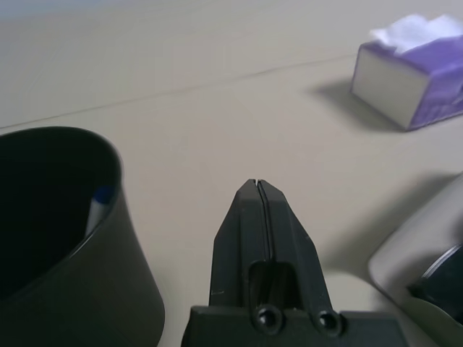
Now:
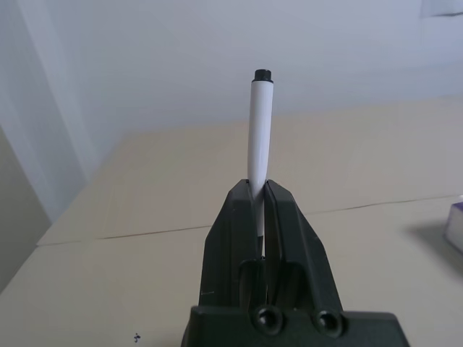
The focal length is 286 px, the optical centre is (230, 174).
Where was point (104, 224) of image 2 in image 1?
out of view
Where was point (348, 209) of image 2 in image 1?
[250, 79]
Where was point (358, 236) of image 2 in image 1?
[258, 103]
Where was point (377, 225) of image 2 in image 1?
[281, 90]
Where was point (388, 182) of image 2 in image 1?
[296, 49]
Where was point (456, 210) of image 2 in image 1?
[363, 54]
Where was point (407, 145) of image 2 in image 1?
[320, 14]
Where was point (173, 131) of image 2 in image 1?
[41, 20]
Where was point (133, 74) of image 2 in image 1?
out of view
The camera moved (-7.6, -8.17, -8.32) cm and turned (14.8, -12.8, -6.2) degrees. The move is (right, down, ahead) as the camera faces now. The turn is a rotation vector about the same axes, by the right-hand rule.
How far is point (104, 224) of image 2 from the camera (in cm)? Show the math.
Match in image 1: out of view, so can't triangulate
Depth by eye ≈ 55.2 cm
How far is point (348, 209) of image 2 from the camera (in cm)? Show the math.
Match in image 1: (250, 79)
Lens distortion: small
Without the rotation = (250, 79) rotated by (-14.8, 12.8, 6.2) degrees = (320, 160)
Disparity in y = 160 − 209 = -49 px
Pixels from centre = 160 − 174 = -14 px
Depth = (focal length × move down − pixels from centre × move ahead) ÷ disparity = (286 × (-8.17) − (-14) × (-8.32)) ÷ (-49) = (-2336.62 − 116.48) ÷ (-49) = -2453.1 ÷ (-49) = 50.1 cm
